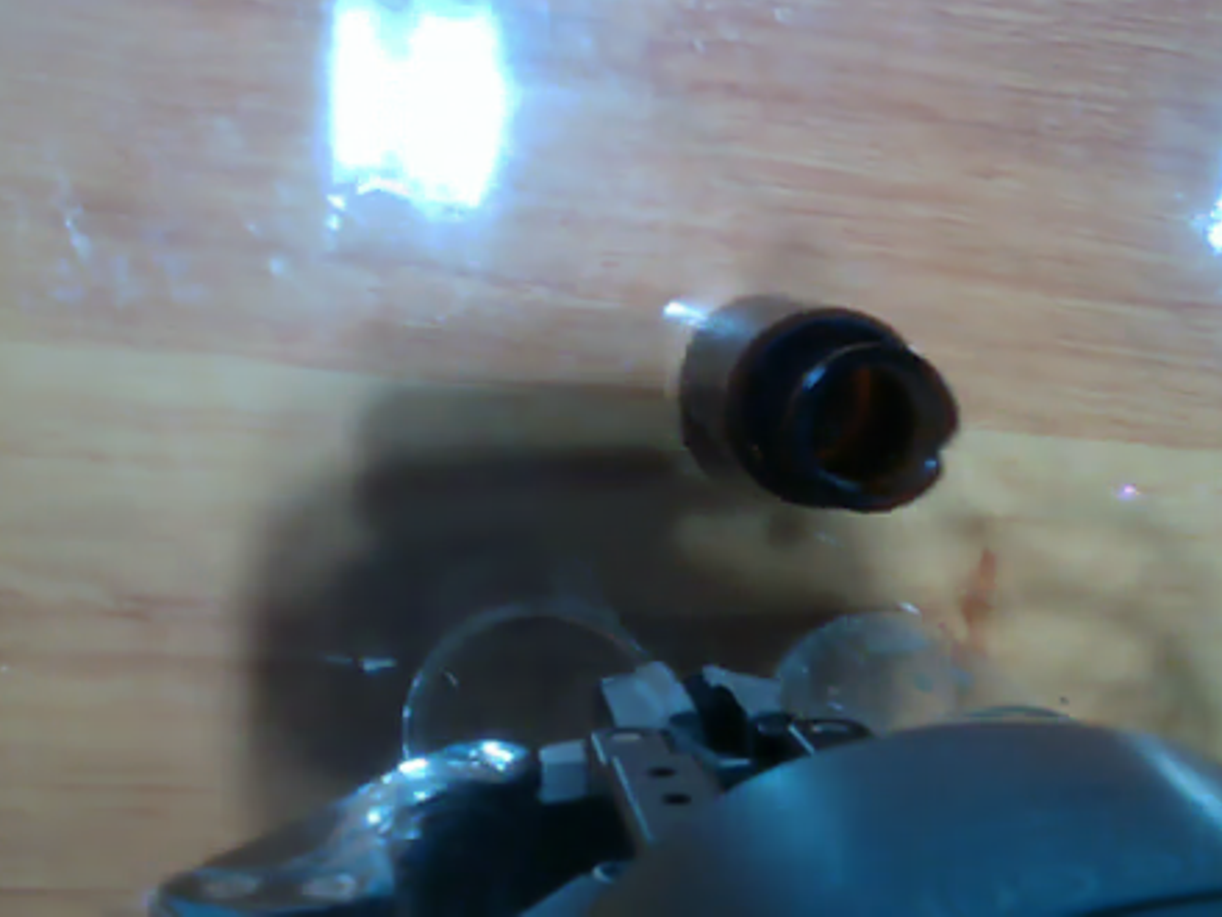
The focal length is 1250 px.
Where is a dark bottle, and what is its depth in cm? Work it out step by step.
Pixel: (820, 412)
Edges: (802, 505), (832, 310)
Span in pixels = sqrt((832 - 802)**2 + (505 - 310)**2) = 197 px
Real span ~ 5.3 cm
Depth = focal length * real span / span in pixels = 1250 * 5.3 / 197 = 33.6 cm
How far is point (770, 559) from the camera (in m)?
0.423
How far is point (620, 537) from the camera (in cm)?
42.0
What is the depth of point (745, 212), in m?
0.407
